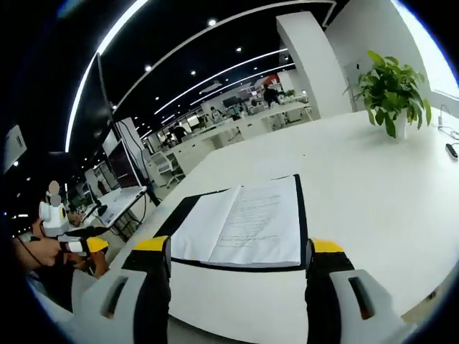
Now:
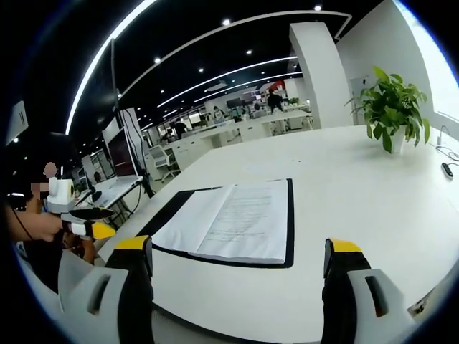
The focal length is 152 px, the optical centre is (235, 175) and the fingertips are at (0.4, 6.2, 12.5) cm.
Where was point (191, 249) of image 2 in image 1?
[203, 257]
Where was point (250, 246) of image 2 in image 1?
[263, 251]
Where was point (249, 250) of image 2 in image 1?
[262, 254]
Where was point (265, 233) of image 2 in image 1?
[278, 236]
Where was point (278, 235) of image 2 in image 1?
[291, 236]
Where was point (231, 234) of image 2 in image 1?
[242, 239]
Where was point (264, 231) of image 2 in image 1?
[276, 233]
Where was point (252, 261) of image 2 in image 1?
[266, 265]
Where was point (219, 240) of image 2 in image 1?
[231, 246]
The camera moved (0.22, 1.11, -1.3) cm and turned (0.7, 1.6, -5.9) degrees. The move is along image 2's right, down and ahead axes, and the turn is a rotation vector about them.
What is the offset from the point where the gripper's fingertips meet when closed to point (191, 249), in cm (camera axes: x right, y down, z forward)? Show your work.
Match in image 1: (203, 257)
Lens distortion: too large to triangulate
Depth by eye ≈ 30.7 cm
Right of the camera ≈ -10.2 cm
Down from the camera ≈ 17.0 cm
From the fingertips = (right, down, depth) − fingertips = (-10.2, 17.0, 30.7) − (0.4, 6.2, 12.5) = (-10.6, 10.8, 18.2) cm
If I closed now, would that point be between the fingertips? no
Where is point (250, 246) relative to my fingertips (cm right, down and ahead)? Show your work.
Match in image 1: (263, 251)
Lens distortion: small
Corrected for the turn = (263, 251) rotated by (-0.7, -1.6, 5.9) degrees = (251, 255)
Parallax in y = 255 − 246 = 9 px, too small to triangulate
Depth by eye ≈ 27.0 cm
Right of the camera ≈ 2.9 cm
Down from the camera ≈ 14.0 cm
From the fingertips = (right, down, depth) − fingertips = (2.9, 14.0, 27.0) − (0.4, 6.2, 12.5) = (2.5, 7.8, 14.5) cm
If I closed now, would that point be between the fingertips? no
